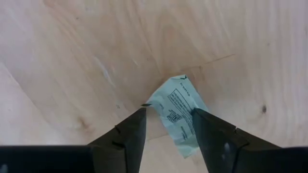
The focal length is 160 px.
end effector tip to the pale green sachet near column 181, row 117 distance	9 mm.
